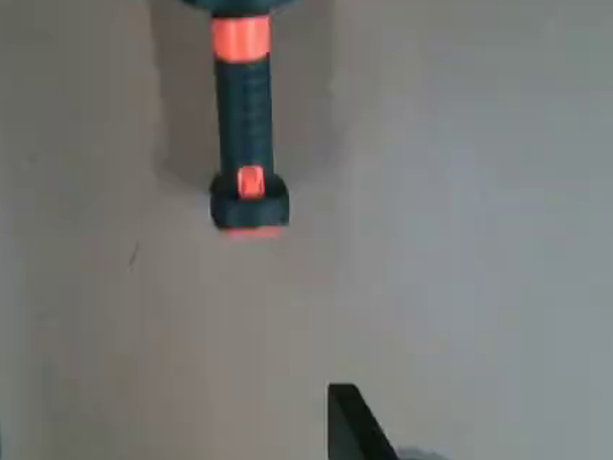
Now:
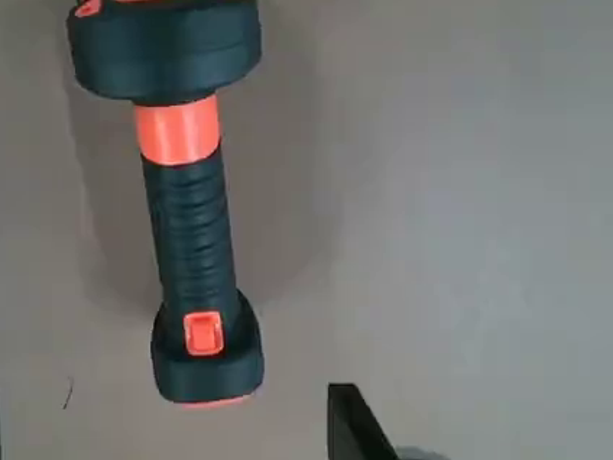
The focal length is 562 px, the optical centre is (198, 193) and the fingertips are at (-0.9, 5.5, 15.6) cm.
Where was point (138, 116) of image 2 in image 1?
[215, 25]
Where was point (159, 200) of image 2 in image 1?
[226, 87]
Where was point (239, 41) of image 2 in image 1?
out of view
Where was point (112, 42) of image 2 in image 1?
out of view
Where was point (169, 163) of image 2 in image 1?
[235, 61]
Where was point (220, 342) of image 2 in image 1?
[261, 188]
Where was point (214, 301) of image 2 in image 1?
[260, 160]
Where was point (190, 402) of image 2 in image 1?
[236, 229]
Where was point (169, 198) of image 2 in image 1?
[233, 86]
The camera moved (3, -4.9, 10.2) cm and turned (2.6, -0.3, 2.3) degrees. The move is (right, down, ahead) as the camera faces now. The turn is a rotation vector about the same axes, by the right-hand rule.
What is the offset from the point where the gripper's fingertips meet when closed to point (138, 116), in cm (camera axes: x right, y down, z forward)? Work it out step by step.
Same point in image 1: (215, 25)
Lens distortion: small
Without the rotation = (215, 25) rotated by (-2.6, 0.3, -2.3) degrees = (212, 52)
Parallax in x = 212 - 138 = 74 px
Pixels from centre = 212 - 198 = 14 px
Depth = (focal length * move right - pixels from centre * move ahead) / parallax = (562 * 3 - 14 * 10.2) / 74 = (1686 - 142.8) / 74 = 1543.2 / 74 = 20.9 cm
Right of the camera = (x - centre x) * depth / focal length = (138 - 198) * 20.9 / 562 = -2.2 cm
Down from the camera = (y - centre y) * depth / focal length = (116 - 193) * 20.9 / 562 = -2.9 cm
From the fingertips = (right, down, depth) - fingertips = (-2.2, -2.9, 20.9) - (-0.9, 5.5, 15.6) = (-1.3, -8.4, 5.3) cm
Is that point where the fingertips would close? no
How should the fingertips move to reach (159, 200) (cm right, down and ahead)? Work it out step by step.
Same point in image 1: (226, 87)
Lens distortion: small
Without the rotation = (226, 87) rotated by (-2.6, 0.3, -2.3) degrees = (225, 112)
Parallax in y = 112 - 200 = -88 px
Pixels from centre = 112 - 193 = -81 px
Depth = (focal length * move down - pixels from centre * move ahead) / parallax = (562 * (-4.9) - (-81) * 10.2) / (-88) = (-2753.8 - (-826.2)) / (-88) = -1927.6 / (-88) = 21.9 cm
Right of the camera = (x - centre x) * depth / focal length = (159 - 198) * 21.9 / 562 = -1.5 cm
Down from the camera = (y - centre y) * depth / focal length = (200 - 193) * 21.9 / 562 = 0.3 cm
From the fingertips = (right, down, depth) - fingertips = (-1.5, 0.3, 21.9) - (-0.9, 5.5, 15.6) = (-0.6, -5.2, 6.3) cm
Is that point where the fingertips would close? no
